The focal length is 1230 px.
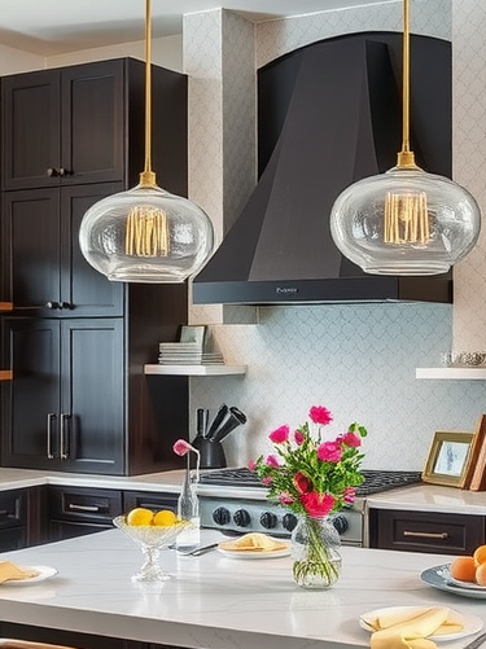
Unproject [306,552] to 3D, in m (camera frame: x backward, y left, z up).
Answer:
(-3.03, -0.16, -0.57)

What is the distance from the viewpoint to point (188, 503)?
335cm

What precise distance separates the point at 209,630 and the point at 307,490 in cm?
45

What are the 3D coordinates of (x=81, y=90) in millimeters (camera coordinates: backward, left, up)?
(-5688, 722, 1045)

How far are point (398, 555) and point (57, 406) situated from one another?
2.58 m

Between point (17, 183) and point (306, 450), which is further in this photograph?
point (17, 183)

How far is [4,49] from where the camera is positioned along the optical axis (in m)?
6.25

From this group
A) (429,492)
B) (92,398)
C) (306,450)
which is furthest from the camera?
(92,398)

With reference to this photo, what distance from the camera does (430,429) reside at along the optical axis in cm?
523

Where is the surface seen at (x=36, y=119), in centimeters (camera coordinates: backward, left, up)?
(-584, 94, 94)

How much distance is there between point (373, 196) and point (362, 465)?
2.83m

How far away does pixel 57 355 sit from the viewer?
5.76 metres

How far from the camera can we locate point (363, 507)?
15.1ft

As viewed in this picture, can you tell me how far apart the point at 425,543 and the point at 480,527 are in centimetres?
22

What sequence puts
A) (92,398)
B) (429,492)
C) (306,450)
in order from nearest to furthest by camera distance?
1. (306,450)
2. (429,492)
3. (92,398)

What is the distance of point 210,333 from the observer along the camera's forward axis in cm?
579

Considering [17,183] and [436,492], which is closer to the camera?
[436,492]

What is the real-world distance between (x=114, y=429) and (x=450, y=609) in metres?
3.02

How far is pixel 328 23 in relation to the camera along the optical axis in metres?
5.58

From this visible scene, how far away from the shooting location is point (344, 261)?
489 cm

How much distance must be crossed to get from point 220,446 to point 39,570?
2.49 m

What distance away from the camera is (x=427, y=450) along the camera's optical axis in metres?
5.25
